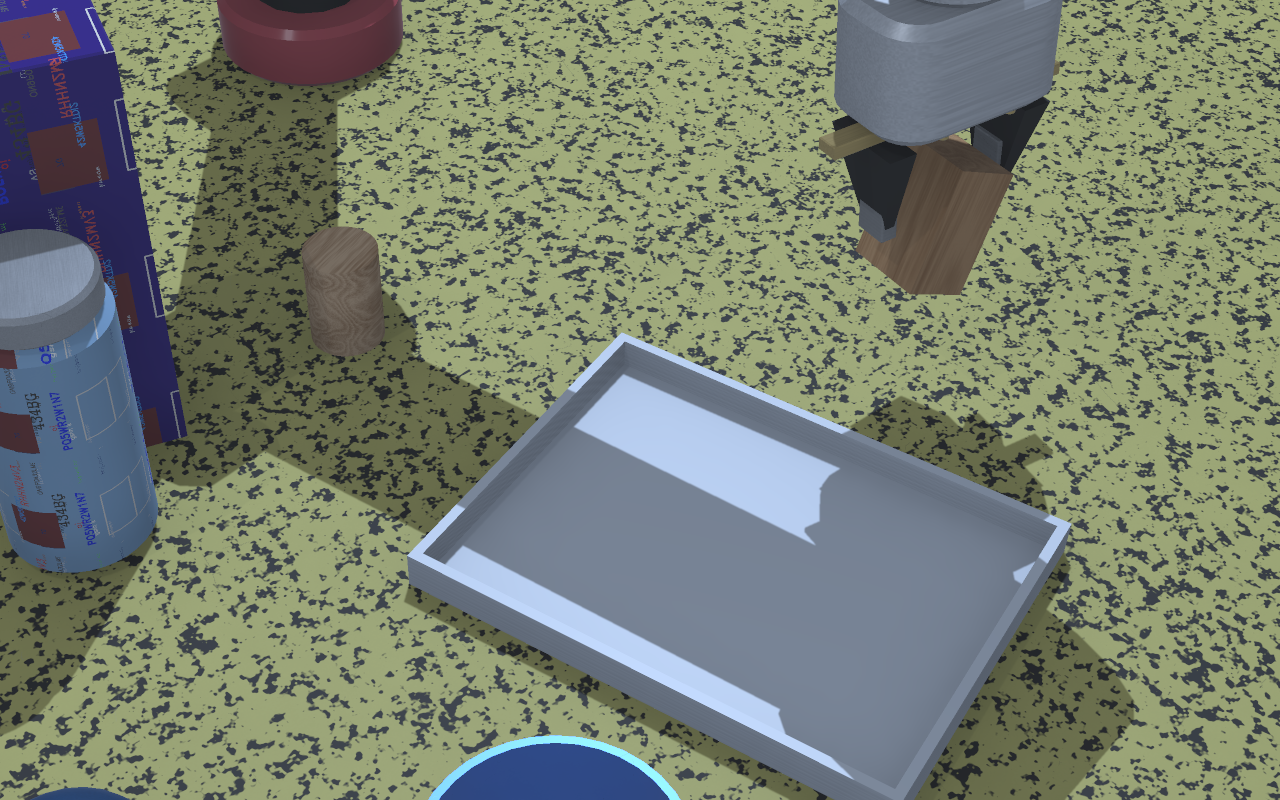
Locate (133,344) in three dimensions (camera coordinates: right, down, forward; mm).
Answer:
(-209, -23, 768)

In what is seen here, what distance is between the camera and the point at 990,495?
778mm

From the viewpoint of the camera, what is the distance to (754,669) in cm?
72.4

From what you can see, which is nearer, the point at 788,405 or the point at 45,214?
the point at 45,214

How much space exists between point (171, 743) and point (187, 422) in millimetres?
174

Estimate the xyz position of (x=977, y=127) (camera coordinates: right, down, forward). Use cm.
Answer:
(14.2, -11.5, 78.7)

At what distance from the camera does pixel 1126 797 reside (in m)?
0.689

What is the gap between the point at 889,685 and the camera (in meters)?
0.720

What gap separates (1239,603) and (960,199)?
0.658 feet

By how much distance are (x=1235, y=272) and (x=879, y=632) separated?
0.309m

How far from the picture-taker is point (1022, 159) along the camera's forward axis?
3.226 feet

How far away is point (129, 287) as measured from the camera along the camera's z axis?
0.749 m

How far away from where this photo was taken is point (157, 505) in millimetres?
772

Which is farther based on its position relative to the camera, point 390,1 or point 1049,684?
point 390,1

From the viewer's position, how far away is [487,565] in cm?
75.9

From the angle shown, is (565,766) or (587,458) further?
(587,458)

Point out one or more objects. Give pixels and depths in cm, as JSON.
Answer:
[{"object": "block", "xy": [940, 218], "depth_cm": 76.8}, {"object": "jar", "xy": [67, 410], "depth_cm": 69.0}]

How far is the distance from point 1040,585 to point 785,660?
0.113m
